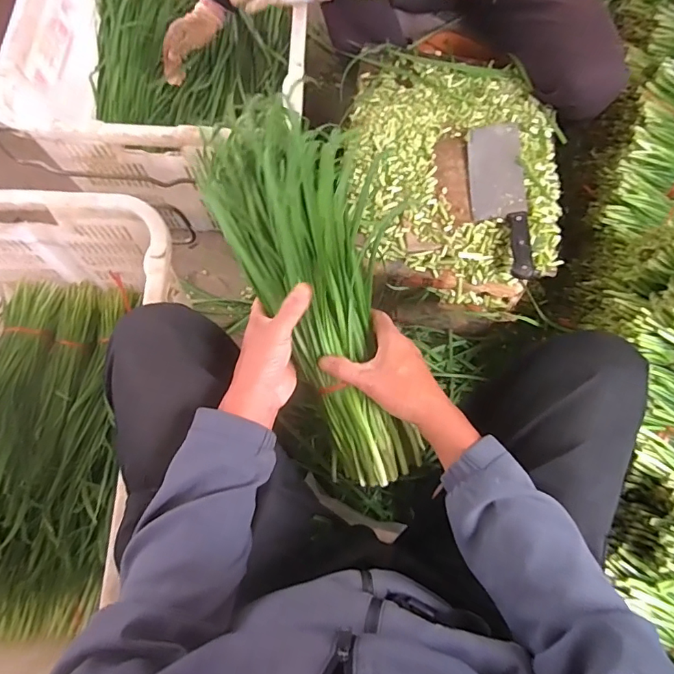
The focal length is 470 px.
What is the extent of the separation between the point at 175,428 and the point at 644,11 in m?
1.43

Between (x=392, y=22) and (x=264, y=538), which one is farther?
(x=392, y=22)

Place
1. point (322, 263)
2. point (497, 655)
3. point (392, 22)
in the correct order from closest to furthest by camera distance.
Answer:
point (497, 655) → point (322, 263) → point (392, 22)

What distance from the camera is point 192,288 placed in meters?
1.02

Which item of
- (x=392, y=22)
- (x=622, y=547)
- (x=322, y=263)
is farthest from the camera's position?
(x=392, y=22)

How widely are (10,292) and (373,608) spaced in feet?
2.96

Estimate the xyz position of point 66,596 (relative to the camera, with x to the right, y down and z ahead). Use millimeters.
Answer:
(-413, 396, 717)

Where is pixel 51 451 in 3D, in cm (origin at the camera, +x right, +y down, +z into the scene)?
(-46.5, 18.7, 76.5)

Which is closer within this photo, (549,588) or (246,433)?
(549,588)

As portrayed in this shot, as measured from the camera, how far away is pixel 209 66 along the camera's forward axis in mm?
967

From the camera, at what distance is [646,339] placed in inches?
26.89

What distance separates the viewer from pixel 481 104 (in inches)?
33.50

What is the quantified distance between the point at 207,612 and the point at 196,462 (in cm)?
13.2

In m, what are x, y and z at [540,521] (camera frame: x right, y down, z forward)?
(0.181, 0.164, 0.417)

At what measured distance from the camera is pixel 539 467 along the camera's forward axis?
487 mm

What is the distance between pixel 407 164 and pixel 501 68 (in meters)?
0.32

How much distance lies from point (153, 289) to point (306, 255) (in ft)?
0.81

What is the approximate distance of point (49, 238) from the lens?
0.77 meters

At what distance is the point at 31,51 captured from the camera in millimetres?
799

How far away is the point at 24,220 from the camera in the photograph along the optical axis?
72.6 cm

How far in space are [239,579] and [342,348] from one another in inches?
9.86

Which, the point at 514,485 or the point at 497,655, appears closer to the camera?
the point at 497,655

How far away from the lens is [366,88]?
2.860 feet
